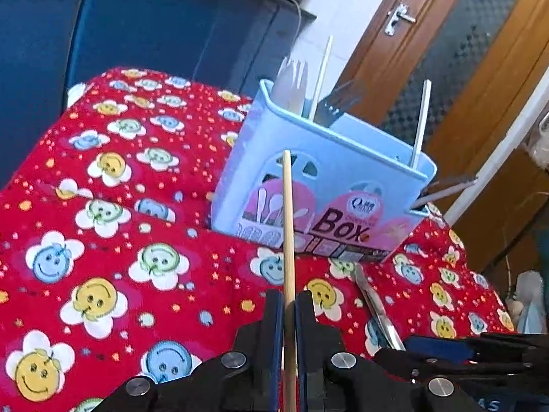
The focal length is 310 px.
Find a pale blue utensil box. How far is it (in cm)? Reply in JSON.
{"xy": [355, 185], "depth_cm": 22.9}
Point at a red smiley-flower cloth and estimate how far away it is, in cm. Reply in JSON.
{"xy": [87, 278], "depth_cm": 15.7}
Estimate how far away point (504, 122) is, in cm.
124.2
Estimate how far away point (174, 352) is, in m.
0.153
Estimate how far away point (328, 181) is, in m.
0.222
